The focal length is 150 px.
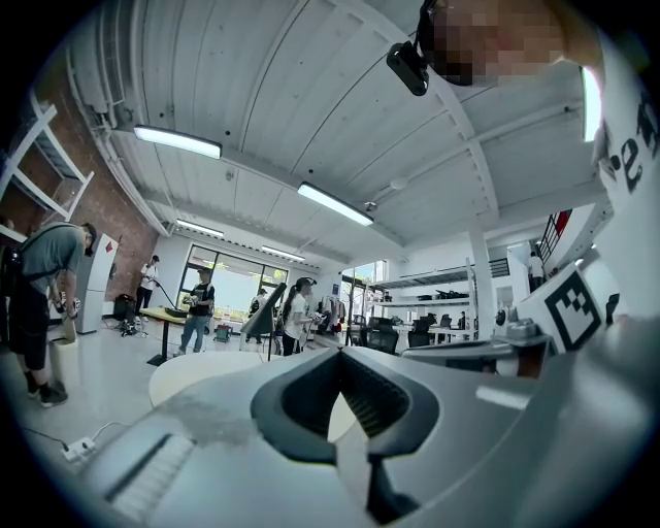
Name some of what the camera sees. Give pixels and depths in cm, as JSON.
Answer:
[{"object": "lamp", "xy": [265, 315], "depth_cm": 56.4}]

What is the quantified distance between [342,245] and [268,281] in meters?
2.54

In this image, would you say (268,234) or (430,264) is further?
(430,264)

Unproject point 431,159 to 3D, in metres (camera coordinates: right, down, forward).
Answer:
(0.967, -1.052, 1.195)

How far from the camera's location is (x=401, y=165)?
1345 millimetres

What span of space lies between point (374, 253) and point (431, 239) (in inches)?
49.77

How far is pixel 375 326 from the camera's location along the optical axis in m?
1.56

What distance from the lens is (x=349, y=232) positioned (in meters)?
2.80

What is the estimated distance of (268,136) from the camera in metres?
1.17

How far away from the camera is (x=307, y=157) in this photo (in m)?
1.41

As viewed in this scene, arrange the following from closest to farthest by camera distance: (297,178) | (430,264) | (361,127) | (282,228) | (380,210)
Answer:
(361,127)
(297,178)
(380,210)
(282,228)
(430,264)

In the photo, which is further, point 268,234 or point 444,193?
point 268,234

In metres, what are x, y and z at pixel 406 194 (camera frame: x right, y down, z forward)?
(0.902, -0.881, 1.694)

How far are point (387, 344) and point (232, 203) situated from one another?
297.2 cm

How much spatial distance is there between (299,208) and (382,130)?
1566 millimetres

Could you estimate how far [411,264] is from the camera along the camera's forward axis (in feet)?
21.94

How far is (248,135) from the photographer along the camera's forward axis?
3.735 feet

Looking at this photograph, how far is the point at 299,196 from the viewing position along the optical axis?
6.609ft
